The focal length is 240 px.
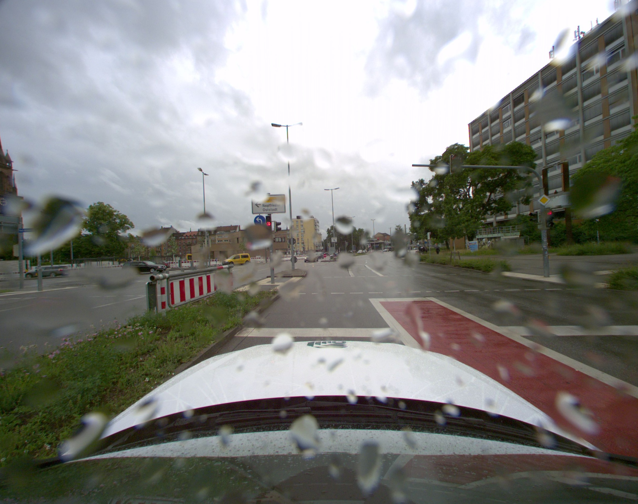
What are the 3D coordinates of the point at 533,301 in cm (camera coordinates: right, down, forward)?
(580, 139, 658)

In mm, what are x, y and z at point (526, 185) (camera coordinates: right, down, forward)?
(35579, -11290, 41803)

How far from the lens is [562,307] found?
5905mm

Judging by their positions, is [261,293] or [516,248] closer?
[261,293]

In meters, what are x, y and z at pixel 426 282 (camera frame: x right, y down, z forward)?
(4.86, 1.47, 11.23)

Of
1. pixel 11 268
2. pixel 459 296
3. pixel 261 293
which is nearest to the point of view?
pixel 459 296

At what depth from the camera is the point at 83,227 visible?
246 feet

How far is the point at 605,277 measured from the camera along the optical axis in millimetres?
8161

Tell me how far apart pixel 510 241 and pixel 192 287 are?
36388mm

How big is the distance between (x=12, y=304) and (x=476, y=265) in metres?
22.7

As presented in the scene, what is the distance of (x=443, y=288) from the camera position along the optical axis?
30.5 ft

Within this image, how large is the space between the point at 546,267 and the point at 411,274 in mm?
8029

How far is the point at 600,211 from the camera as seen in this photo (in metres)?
13.2

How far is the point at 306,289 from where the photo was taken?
10169mm

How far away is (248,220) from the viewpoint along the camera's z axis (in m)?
12.0

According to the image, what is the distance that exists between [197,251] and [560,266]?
57.8 metres

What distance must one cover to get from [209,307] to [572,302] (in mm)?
9378

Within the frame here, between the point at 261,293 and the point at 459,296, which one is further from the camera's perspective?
the point at 261,293

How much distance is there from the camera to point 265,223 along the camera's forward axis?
12200 mm

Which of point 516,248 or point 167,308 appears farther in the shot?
point 516,248

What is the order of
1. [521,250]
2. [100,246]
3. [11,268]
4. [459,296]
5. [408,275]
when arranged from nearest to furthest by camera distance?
[459,296] → [408,275] → [521,250] → [11,268] → [100,246]

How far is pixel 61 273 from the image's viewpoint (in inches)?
1203

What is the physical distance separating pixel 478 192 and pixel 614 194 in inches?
1241
